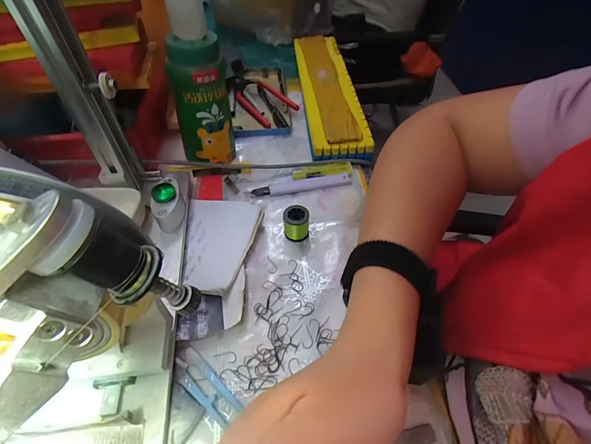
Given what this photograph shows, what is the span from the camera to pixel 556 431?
0.556 feet

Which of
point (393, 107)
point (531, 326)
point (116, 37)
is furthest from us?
point (393, 107)

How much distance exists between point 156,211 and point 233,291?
111mm

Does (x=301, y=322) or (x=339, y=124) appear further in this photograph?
(x=339, y=124)

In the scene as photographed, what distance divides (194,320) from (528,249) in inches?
10.57

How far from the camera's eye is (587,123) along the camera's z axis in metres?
0.201

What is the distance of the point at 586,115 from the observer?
0.201 meters

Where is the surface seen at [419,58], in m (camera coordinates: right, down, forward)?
(0.342, -0.451, 0.910)

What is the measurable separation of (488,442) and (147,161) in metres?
0.404

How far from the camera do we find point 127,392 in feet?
0.794

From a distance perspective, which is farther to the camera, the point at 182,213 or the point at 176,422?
the point at 182,213

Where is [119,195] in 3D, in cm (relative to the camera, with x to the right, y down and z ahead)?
(-18.1, -2.7, 33.7)

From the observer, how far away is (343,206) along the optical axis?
0.395 m

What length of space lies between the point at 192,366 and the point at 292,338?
8.6cm

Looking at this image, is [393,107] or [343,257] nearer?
[343,257]

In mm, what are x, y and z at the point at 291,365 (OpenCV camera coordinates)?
(-3, 120, 276)

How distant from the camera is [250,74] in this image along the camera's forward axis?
56.8 cm

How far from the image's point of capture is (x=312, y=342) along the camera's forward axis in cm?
28.9

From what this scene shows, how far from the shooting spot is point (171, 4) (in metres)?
0.317

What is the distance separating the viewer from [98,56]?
1.031 feet

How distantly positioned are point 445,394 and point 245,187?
0.297 metres

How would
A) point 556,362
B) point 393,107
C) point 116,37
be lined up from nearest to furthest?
point 556,362 < point 116,37 < point 393,107

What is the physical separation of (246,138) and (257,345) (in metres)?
0.294
